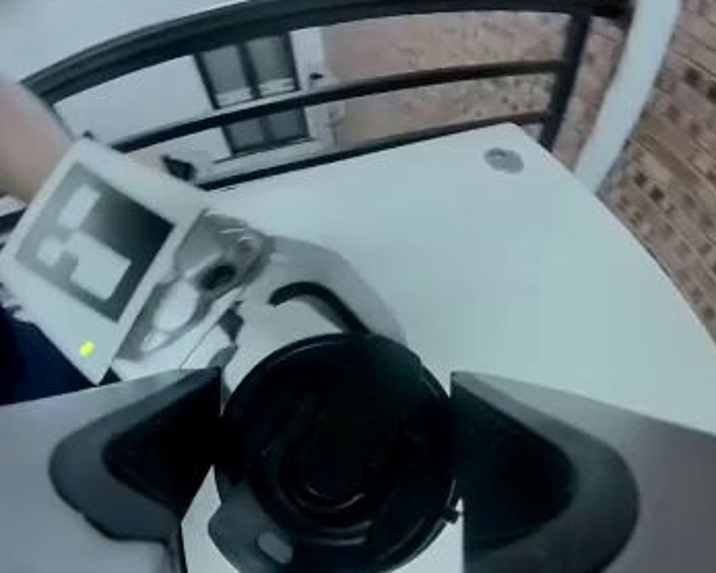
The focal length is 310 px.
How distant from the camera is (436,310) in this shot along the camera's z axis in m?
0.33

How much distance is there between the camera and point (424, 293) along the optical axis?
0.34 m

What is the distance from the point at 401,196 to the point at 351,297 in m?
0.29

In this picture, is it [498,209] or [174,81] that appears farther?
[174,81]

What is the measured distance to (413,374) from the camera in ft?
0.38

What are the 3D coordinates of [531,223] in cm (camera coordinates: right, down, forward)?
(23.1, -7.6, 37.8)

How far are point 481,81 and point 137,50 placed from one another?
144.8 cm

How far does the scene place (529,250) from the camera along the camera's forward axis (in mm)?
360

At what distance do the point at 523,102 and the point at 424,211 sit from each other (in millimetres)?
1102

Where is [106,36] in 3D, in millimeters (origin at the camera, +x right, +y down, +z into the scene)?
(-3175, -2964, 2347)

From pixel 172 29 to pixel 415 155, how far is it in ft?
1.66

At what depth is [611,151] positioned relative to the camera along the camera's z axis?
0.71 m

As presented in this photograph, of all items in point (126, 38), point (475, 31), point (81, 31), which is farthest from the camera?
point (81, 31)

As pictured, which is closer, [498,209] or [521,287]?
[521,287]

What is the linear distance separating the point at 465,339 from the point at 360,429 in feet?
0.76

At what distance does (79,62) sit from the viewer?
36.4 cm

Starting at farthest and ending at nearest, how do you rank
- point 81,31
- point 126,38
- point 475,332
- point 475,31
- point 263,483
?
point 81,31 → point 475,31 → point 126,38 → point 475,332 → point 263,483

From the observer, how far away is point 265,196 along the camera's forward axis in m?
0.44

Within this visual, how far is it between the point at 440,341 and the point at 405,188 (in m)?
0.22

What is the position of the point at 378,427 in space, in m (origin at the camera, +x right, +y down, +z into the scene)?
(0.008, 0.051, 0.111)

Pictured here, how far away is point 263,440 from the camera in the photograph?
0.350ft

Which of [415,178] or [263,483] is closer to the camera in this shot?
[263,483]

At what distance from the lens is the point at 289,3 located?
1.316 ft
